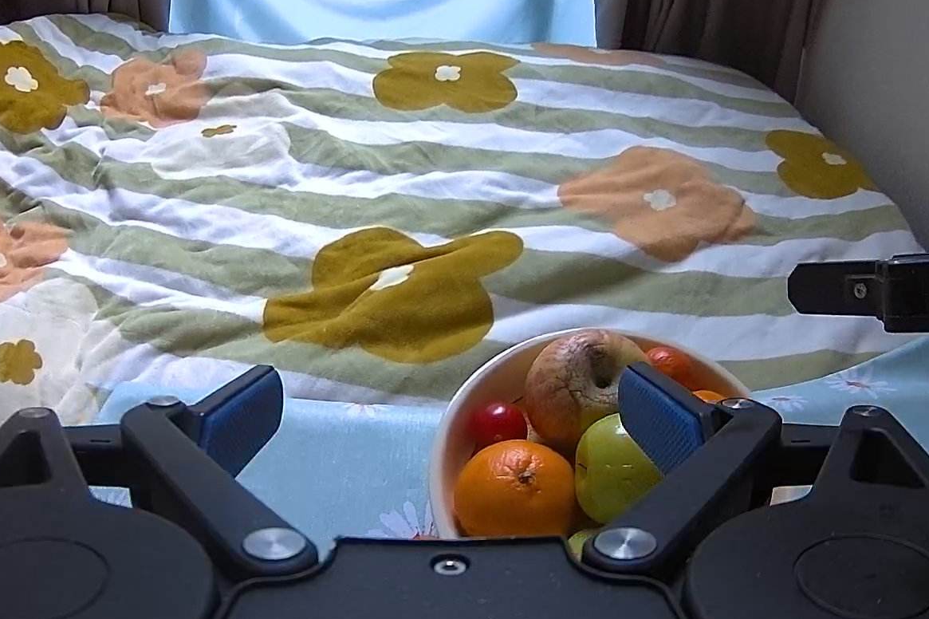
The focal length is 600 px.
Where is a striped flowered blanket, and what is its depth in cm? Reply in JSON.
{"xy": [84, 205], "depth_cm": 81.1}
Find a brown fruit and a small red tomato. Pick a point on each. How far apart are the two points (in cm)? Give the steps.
Brown fruit: at (572, 381), depth ≈ 28.9 cm
Small red tomato: at (497, 421), depth ≈ 30.5 cm
Difference across the image ≈ 4.4 cm
Depth difference = 30.5 - 28.9 = 1.6 cm
Total distance = sqrt(difference across the image^2 + depth difference^2) = sqrt(4.4^2 + 1.6^2) = 4.7 cm
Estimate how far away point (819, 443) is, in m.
0.086
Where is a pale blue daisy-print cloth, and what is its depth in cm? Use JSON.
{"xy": [337, 471], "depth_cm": 31.5}
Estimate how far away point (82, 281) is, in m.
0.675
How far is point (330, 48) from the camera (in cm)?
116.5
